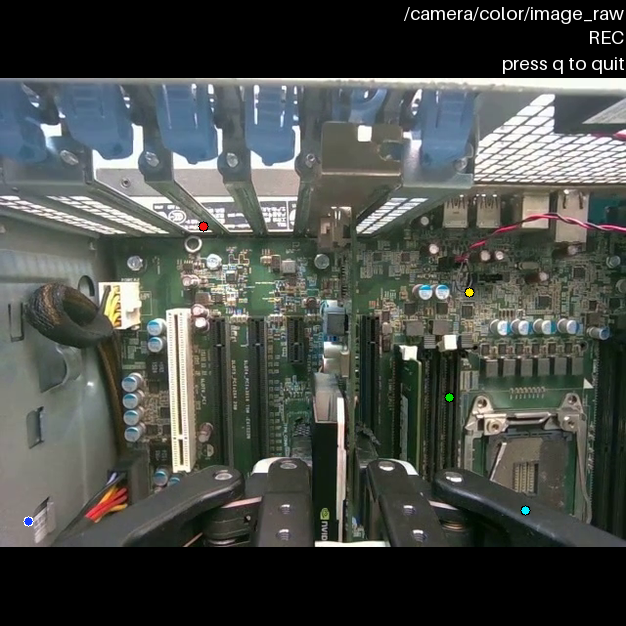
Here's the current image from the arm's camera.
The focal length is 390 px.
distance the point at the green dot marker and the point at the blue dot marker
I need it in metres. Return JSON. {"estimate_m": 0.205}
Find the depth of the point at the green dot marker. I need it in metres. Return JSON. {"estimate_m": 0.222}
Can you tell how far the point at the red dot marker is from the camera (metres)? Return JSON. {"estimate_m": 0.193}
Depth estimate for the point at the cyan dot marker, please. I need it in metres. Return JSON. {"estimate_m": 0.085}
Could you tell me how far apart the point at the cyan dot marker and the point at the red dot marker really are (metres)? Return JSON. {"estimate_m": 0.173}
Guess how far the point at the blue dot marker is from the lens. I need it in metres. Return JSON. {"estimate_m": 0.147}
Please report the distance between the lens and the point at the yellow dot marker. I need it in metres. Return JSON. {"estimate_m": 0.219}
